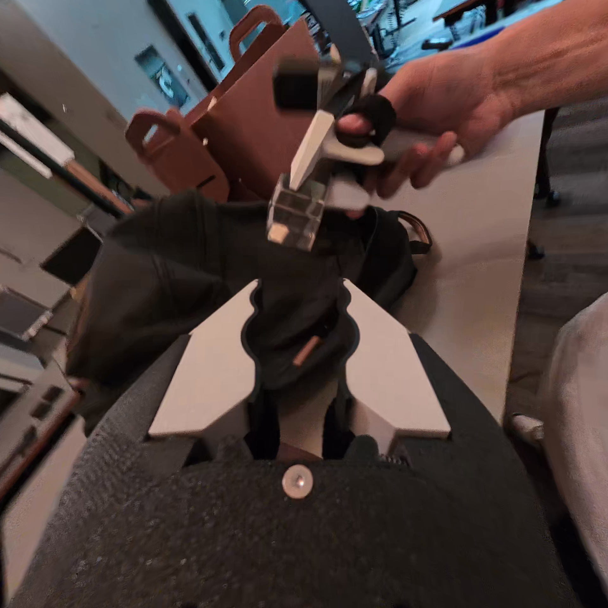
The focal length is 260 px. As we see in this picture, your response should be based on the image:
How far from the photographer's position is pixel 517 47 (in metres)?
0.185

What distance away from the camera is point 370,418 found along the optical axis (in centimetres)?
6.7

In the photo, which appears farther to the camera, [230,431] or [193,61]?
[193,61]

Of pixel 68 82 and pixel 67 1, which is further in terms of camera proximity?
pixel 68 82

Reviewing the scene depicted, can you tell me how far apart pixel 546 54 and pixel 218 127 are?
420 millimetres

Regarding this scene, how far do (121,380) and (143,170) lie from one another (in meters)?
5.825

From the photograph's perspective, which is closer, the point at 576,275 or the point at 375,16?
the point at 576,275

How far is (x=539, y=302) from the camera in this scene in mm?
1187

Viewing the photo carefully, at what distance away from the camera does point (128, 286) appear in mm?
278

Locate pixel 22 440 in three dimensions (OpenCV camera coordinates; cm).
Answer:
(-154.0, 74.4, 139.3)

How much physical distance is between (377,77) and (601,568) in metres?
0.455

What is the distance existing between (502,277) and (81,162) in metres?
7.099

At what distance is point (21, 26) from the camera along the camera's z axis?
3178mm

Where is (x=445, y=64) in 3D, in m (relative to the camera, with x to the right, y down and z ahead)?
(0.104, -0.175, 0.187)

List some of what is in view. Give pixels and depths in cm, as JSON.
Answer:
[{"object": "pale table", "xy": [477, 263], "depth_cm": 32.8}, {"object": "black bag", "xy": [184, 280], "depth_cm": 29.5}]

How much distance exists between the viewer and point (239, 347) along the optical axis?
3.41 inches

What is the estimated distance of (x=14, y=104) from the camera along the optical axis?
182.4 centimetres

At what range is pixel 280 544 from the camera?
0.042m
